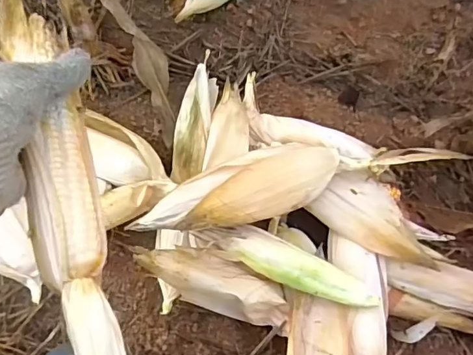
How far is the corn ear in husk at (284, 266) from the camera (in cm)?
60.7
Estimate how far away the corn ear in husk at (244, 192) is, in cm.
59.8
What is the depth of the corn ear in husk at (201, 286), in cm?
58.7
